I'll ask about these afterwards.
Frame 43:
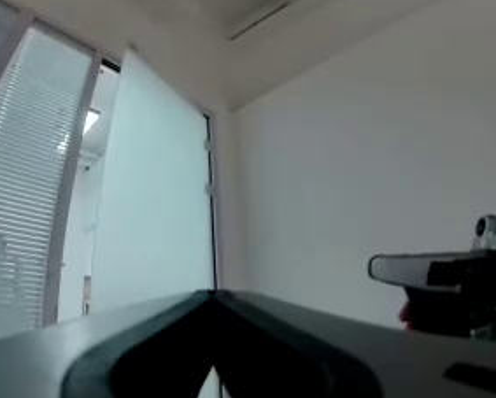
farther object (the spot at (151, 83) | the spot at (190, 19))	the spot at (190, 19)
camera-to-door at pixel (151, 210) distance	1.10 m
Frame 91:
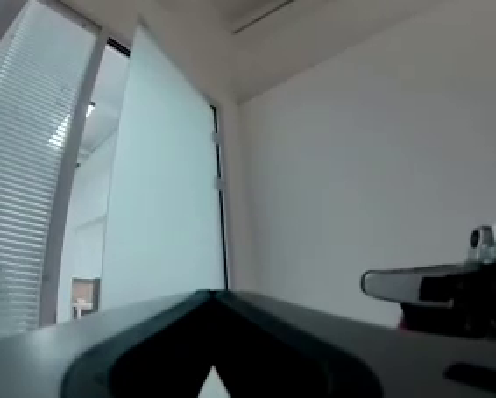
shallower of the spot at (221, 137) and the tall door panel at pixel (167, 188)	the tall door panel at pixel (167, 188)
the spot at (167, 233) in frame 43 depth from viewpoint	1.18 m
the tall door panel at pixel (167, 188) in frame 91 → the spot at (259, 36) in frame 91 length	1.96 m
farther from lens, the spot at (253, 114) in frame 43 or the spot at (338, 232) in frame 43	the spot at (253, 114) in frame 43
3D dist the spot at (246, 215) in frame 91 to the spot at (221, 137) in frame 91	0.53 m
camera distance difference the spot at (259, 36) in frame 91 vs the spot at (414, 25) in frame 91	0.85 m
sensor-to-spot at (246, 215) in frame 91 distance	1.69 m
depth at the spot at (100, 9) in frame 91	1.03 m
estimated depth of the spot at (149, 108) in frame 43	1.20 m
